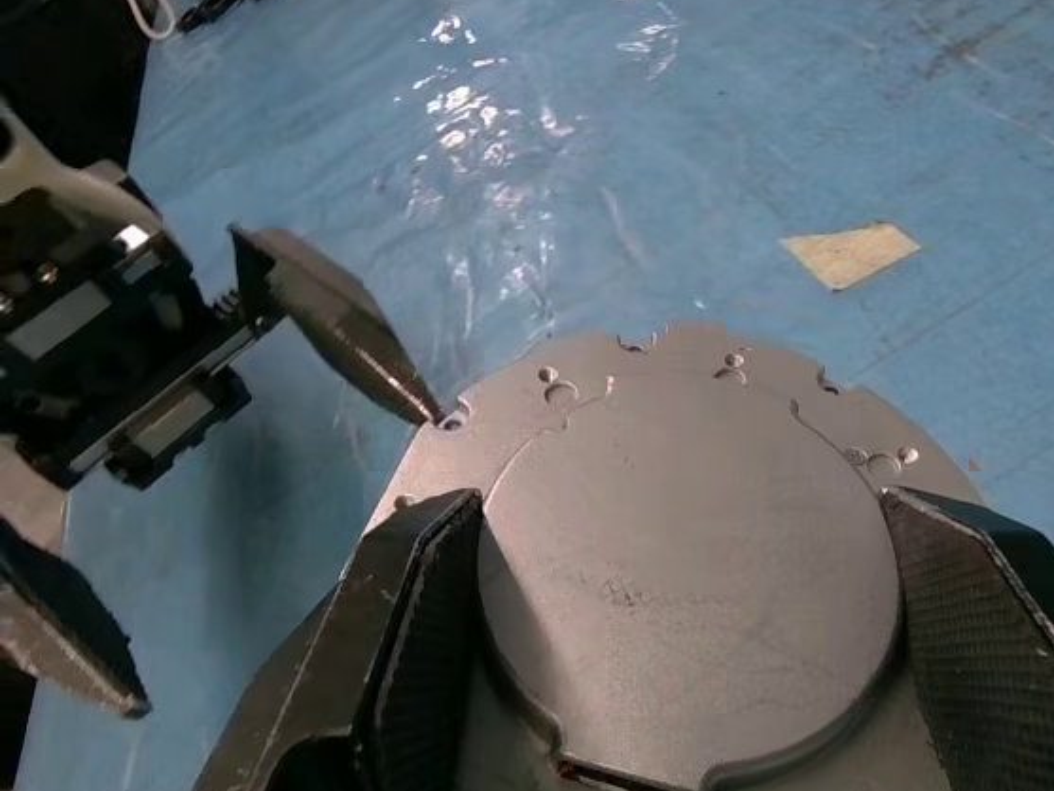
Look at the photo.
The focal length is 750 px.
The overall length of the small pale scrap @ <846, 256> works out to 29 millimeters.
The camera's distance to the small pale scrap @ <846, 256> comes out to 199 millimeters.
